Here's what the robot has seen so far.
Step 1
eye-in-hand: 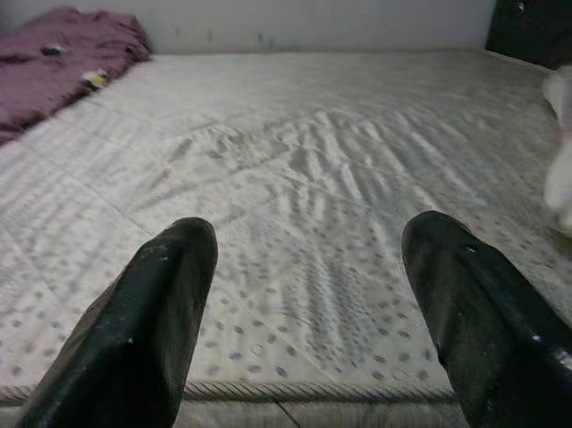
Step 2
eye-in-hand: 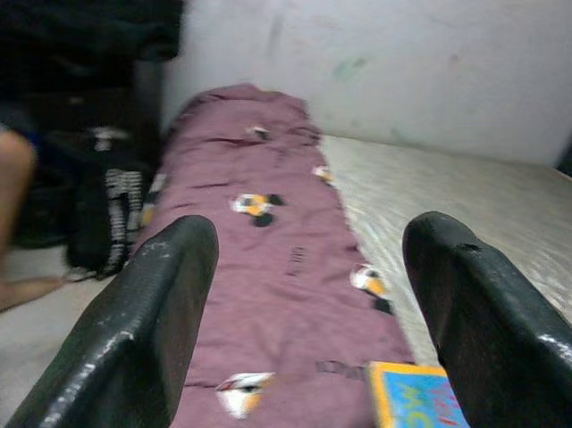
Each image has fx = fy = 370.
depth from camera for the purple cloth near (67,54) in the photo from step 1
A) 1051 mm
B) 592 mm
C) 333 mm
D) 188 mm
A
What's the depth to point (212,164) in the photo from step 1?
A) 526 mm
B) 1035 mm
A
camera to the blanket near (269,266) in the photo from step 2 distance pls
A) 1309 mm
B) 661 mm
B
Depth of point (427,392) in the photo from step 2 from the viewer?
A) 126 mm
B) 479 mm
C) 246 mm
B
